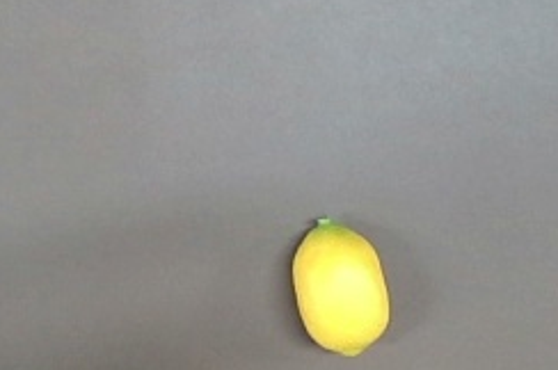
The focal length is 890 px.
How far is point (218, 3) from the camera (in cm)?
59.5
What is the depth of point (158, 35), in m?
0.60
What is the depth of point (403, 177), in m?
0.61
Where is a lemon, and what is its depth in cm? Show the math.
Position in the image: (339, 277)
Opposite edges: (322, 218), (356, 353)
Size in pixels = sqrt((356 - 322)**2 + (353 - 218)**2) = 139 px
Physical size ~ 9.0 cm
Depth = focal length * physical size / size in pixels = 890 * 9.0 / 139 = 57.6 cm
